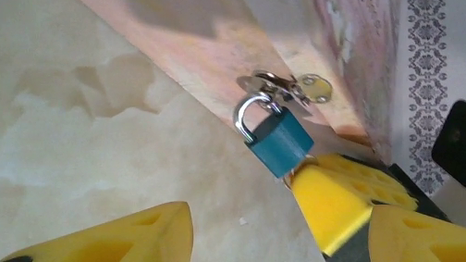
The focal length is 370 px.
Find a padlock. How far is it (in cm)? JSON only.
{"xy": [278, 142], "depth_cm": 16.1}
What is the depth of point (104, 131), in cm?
14.8
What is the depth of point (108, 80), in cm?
15.0
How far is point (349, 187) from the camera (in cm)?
17.1
